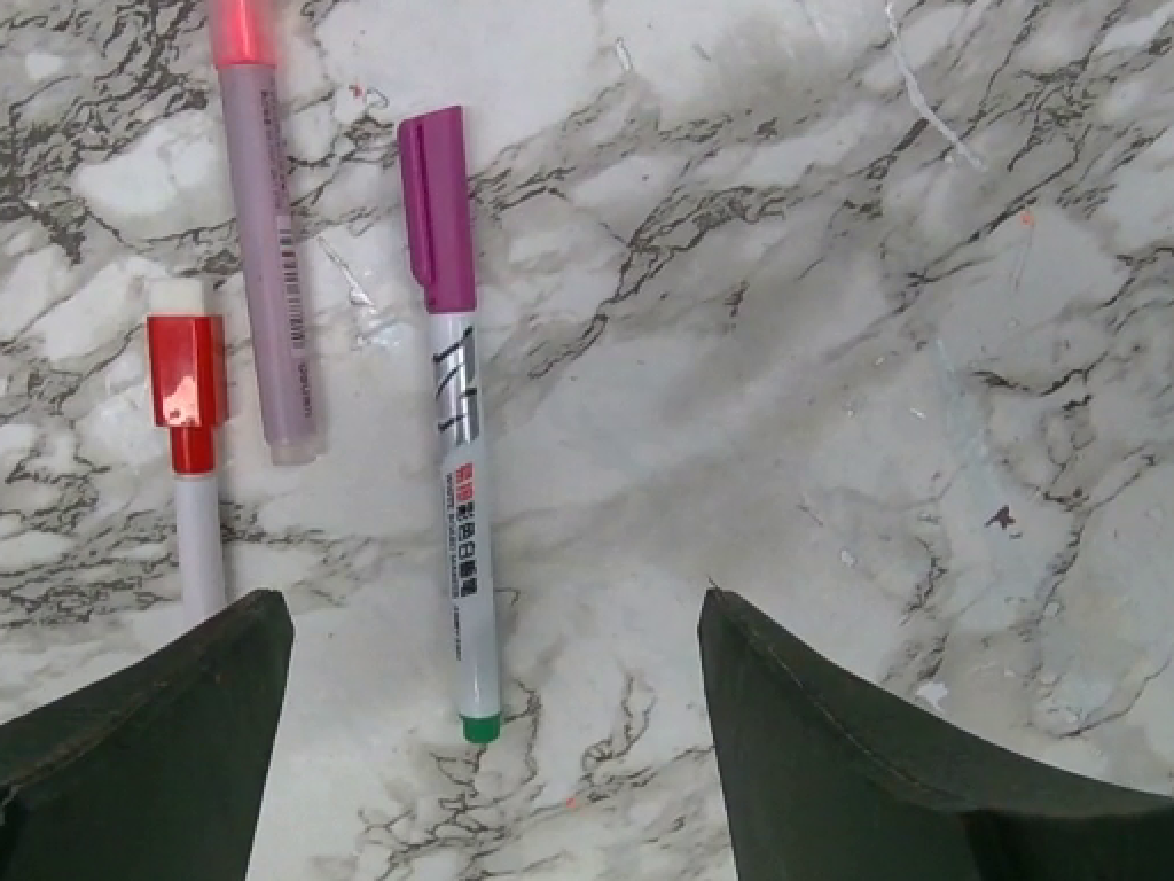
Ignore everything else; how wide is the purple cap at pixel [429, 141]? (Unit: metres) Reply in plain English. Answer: The purple cap at pixel [429, 141]: about 0.013 meters.
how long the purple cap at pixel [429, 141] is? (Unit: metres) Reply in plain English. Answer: close to 0.039 meters
